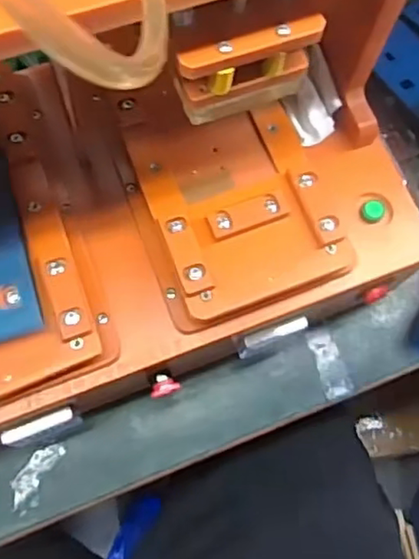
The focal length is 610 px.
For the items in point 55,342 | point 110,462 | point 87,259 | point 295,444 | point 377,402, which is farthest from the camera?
point 377,402

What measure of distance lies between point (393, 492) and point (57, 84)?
1109 mm

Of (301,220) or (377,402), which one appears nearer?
(301,220)

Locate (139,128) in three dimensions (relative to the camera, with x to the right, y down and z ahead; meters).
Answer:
(-0.050, -0.108, 0.431)

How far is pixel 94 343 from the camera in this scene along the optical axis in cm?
39.4

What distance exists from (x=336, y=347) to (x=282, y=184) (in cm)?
19.6

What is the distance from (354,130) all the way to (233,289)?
0.159 meters

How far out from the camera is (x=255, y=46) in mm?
280

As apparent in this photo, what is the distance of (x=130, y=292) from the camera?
43.0 cm

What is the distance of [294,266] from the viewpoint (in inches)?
16.39

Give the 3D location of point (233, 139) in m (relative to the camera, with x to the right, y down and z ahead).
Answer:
(0.018, -0.102, 0.439)

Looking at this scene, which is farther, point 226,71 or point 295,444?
point 295,444

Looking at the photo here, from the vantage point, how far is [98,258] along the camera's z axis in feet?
1.417

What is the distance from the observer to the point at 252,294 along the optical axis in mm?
411

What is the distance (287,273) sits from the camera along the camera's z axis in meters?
0.416

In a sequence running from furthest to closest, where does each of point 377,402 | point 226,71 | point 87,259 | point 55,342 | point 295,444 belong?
point 377,402 → point 295,444 → point 87,259 → point 55,342 → point 226,71

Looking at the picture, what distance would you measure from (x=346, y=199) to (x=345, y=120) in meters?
0.061

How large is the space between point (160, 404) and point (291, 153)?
0.780 feet

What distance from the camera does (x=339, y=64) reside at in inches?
17.66

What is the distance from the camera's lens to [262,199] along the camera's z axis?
0.415 m

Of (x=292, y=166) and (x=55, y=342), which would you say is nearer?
(x=55, y=342)

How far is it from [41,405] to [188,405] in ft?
0.501

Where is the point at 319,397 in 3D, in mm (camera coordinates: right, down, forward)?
(95, 99, 540)
